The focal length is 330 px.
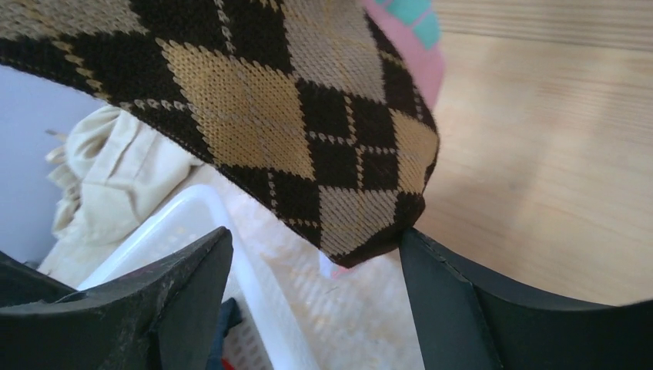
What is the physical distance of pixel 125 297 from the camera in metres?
0.072

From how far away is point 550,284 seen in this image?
206mm

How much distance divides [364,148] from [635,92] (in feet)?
0.777

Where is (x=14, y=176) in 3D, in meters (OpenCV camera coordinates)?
(-0.515, -0.018, 0.542)

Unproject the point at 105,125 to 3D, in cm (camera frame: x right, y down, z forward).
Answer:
(-34.7, -9.7, 51.8)

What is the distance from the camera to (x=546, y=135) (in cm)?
24.3

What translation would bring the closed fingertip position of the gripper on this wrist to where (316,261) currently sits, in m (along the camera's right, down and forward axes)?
(-0.005, 0.046, 0.151)

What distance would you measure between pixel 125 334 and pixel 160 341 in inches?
0.65

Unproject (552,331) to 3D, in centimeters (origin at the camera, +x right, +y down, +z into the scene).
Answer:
(3.6, 2.3, 5.3)

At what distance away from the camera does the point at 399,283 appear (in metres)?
0.256

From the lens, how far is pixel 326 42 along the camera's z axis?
0.094 meters

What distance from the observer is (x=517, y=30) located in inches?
11.08

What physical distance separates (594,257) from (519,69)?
15.9cm

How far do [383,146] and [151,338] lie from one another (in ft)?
0.279

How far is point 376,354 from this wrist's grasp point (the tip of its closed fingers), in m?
0.144

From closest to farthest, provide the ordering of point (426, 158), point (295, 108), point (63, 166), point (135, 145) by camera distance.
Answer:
point (295, 108), point (426, 158), point (135, 145), point (63, 166)

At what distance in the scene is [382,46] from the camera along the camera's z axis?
0.335ft

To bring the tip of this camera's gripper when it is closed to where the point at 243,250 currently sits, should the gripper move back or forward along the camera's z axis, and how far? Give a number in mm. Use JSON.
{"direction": "forward", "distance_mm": 58}

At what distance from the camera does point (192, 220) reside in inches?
10.46

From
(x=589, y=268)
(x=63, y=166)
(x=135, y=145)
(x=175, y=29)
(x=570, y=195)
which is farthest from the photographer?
(x=63, y=166)

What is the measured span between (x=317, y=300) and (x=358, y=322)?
1.65 inches

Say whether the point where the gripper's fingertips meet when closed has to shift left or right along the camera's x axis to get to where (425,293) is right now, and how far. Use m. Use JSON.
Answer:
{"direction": "right", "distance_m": 0.038}

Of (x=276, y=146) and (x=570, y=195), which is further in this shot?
(x=570, y=195)

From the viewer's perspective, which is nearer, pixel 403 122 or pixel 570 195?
pixel 403 122

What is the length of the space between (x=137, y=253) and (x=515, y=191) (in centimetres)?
29.4

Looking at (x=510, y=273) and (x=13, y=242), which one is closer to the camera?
(x=510, y=273)

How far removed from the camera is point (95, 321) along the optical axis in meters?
0.059
